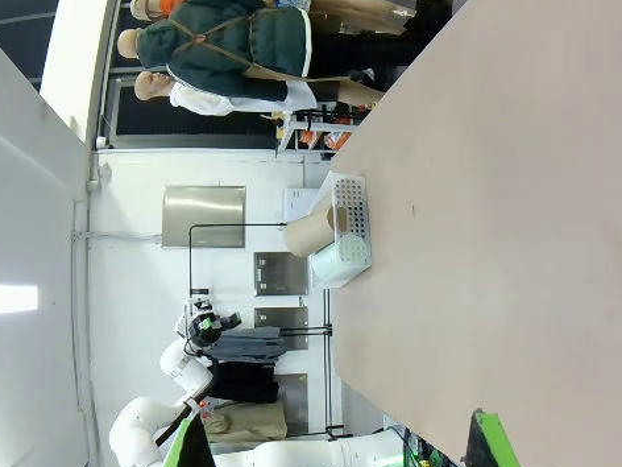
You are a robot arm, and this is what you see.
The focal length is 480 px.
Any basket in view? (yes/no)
Yes
